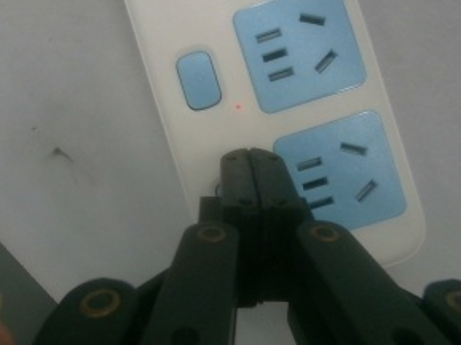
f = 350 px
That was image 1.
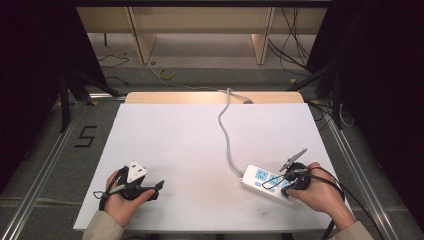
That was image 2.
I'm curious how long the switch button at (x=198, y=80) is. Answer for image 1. approx. 0.7 inches
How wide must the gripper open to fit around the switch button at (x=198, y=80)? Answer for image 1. approx. 0.4 inches
